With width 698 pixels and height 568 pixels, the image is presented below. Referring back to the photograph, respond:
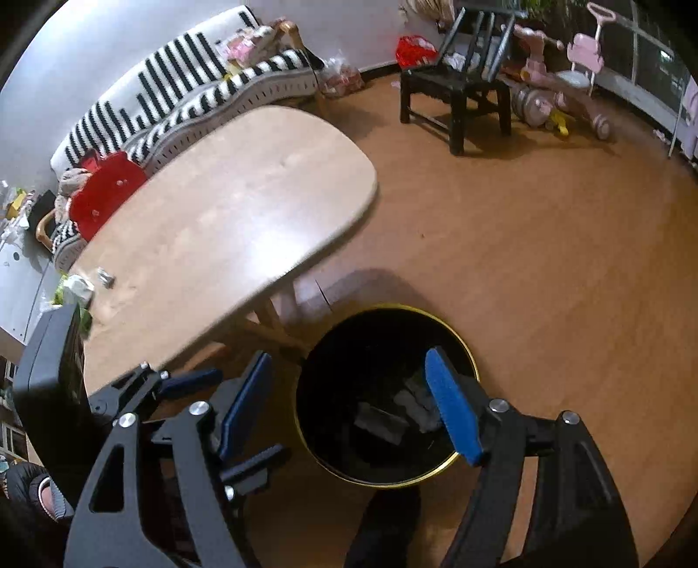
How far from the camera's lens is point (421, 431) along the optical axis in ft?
1.481

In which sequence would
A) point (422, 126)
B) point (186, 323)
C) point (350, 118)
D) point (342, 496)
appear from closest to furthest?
point (186, 323), point (342, 496), point (422, 126), point (350, 118)

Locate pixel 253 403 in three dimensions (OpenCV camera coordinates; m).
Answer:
(-0.036, 0.043, 0.089)

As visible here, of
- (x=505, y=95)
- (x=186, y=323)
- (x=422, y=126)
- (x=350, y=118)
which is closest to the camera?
(x=186, y=323)

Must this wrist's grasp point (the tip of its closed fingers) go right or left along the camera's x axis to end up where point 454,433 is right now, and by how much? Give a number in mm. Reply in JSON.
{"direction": "right", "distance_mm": 35}

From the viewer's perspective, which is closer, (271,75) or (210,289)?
(210,289)

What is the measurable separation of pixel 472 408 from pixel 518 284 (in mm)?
655

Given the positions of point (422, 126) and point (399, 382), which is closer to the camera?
point (399, 382)

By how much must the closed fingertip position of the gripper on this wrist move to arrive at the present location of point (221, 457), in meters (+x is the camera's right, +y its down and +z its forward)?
(-0.039, 0.013, -0.069)

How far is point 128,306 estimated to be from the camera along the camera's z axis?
0.798ft

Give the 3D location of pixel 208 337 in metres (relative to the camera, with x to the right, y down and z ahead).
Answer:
(-0.118, 0.042, 0.199)

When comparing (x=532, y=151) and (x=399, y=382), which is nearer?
(x=399, y=382)

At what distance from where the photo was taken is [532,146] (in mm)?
855

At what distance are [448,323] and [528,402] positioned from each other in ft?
0.896

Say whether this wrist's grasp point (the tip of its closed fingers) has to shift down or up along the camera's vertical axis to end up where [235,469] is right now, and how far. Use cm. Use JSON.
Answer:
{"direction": "down", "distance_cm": 6.0}

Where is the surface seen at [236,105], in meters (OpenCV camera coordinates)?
(-0.457, -0.726, 0.825)

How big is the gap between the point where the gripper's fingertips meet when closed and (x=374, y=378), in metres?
0.416

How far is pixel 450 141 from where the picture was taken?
88.2 cm

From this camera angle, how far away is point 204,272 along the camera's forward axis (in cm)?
22.8

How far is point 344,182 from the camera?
0.241 m

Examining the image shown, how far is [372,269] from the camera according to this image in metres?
0.727

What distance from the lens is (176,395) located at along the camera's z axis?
0.160m

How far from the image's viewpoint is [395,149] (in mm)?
1000

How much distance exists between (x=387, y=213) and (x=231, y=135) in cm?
53.1

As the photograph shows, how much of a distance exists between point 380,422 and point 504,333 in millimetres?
348

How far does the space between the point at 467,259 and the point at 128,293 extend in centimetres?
73.4

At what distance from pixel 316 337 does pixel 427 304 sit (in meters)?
0.290
